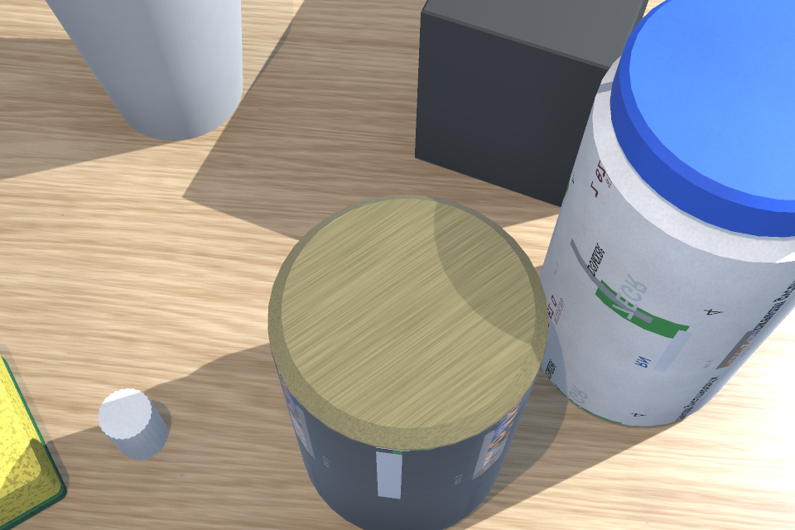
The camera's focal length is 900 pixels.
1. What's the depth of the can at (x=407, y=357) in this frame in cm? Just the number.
22.8
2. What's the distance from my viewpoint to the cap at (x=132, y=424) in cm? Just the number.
30.7
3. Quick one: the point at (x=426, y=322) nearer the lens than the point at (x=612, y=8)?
Yes.
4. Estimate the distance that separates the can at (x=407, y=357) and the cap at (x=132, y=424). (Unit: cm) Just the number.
12.5
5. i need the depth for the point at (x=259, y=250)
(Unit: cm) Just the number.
36.9
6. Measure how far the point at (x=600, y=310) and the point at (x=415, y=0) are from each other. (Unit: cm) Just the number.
22.2
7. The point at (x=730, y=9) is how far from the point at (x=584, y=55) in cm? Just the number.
7.6
